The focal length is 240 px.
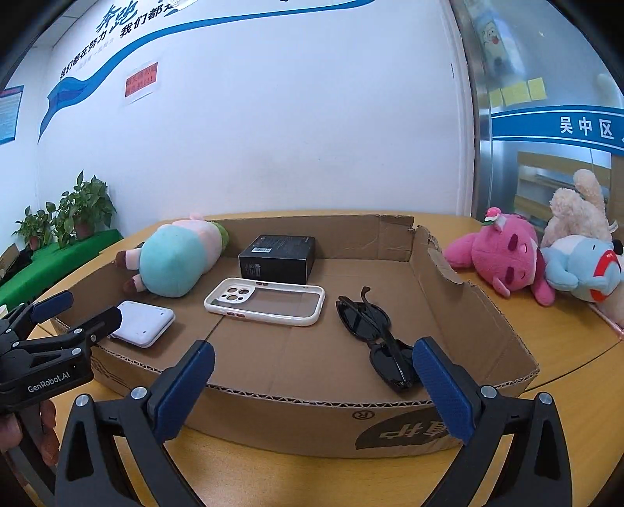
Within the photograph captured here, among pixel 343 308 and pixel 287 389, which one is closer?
pixel 287 389

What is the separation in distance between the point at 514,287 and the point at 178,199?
1.123 meters

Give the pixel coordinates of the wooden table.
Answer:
(566, 351)

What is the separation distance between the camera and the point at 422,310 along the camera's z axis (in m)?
0.269

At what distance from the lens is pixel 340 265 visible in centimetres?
39.0

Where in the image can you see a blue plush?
[584,269]

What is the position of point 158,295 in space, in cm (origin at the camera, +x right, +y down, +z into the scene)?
(-23.1, 3.6, 30.6)

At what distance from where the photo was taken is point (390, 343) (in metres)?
0.197

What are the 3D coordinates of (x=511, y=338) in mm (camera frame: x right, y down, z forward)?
(135, 46, 116)

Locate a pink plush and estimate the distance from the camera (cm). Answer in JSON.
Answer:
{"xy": [503, 257], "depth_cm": 26.8}

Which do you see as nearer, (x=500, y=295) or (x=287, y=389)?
(x=287, y=389)

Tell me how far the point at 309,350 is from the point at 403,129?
0.813 m

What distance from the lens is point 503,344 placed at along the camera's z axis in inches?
4.89

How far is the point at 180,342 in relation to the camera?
0.744 ft

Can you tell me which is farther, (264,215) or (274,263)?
(264,215)

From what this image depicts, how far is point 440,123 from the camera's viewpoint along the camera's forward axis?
66.2 centimetres

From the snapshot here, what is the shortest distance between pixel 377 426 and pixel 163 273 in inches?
11.09

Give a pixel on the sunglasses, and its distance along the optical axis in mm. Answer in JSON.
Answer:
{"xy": [366, 319], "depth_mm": 238}

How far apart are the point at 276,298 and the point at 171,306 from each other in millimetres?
150

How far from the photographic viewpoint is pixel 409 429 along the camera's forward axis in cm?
9.4

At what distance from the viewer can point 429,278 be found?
0.285m
